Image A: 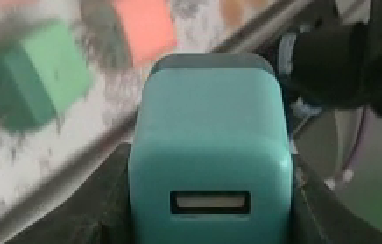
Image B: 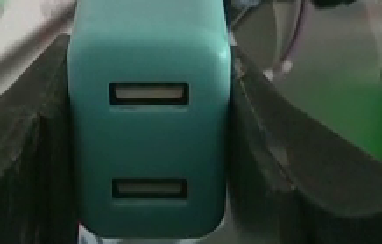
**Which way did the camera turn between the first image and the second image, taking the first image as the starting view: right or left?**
right

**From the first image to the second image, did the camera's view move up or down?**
down

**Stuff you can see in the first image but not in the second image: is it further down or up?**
up

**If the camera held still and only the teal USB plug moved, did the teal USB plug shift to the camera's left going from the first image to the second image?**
yes

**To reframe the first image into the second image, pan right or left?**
right

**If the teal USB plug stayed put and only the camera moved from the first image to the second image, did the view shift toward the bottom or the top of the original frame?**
the bottom

